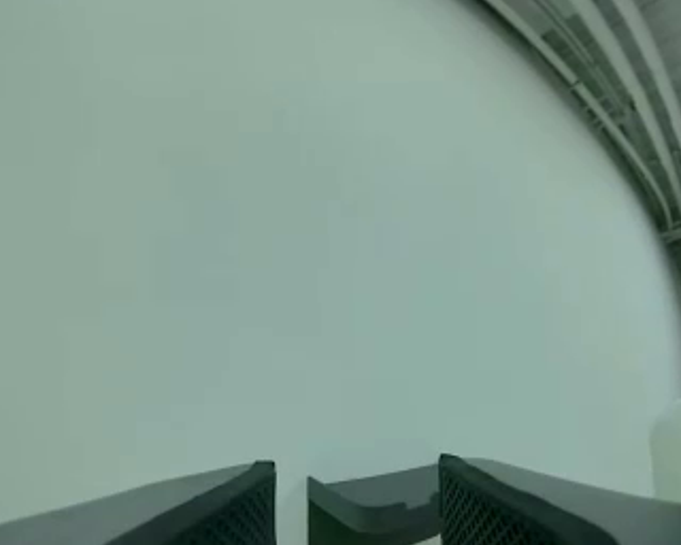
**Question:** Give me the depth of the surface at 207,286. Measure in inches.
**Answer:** 11.4 inches

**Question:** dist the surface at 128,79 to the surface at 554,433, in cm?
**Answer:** 85.5 centimeters

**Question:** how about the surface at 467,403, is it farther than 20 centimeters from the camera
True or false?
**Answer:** true

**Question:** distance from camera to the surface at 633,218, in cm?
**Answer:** 155.5 centimeters

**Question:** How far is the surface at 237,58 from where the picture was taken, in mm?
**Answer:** 396 millimeters

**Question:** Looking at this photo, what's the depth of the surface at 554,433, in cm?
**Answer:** 48.9 centimeters

